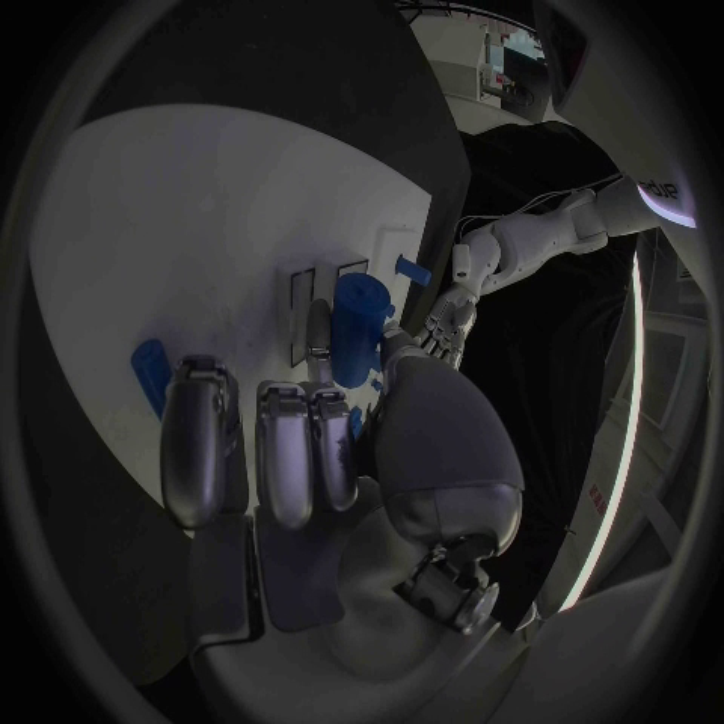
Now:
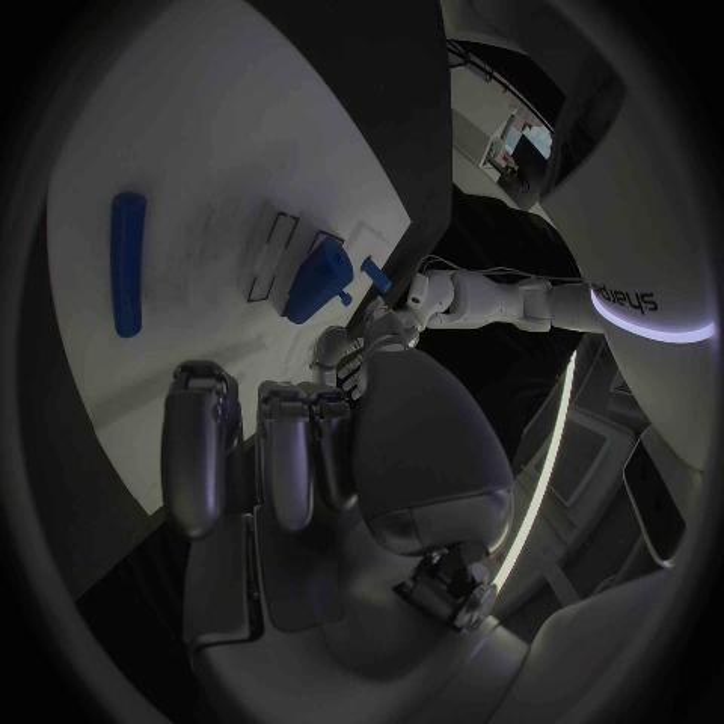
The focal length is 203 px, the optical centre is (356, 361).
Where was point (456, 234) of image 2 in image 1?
[481, 181]
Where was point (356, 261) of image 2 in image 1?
[387, 269]
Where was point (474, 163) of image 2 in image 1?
[471, 100]
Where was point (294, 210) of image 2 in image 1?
[307, 263]
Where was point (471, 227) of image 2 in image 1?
[493, 166]
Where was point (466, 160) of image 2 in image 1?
[463, 101]
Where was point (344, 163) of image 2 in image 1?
[341, 186]
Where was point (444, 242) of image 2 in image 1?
[471, 196]
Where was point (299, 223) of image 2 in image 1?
[316, 272]
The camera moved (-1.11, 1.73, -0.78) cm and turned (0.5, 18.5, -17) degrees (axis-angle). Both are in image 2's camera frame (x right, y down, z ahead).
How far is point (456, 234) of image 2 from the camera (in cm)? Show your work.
In image 1: (481, 181)
Lens distortion: too large to triangulate
Depth ≈ 110.8 cm
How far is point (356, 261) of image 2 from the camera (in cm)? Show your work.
In image 1: (387, 269)
Lens distortion: too large to triangulate
Depth ≈ 24.0 cm
